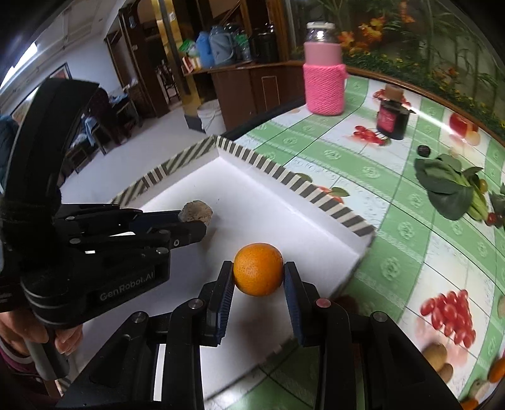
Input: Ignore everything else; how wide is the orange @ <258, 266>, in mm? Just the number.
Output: 29
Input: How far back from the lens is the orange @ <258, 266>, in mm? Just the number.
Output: 104
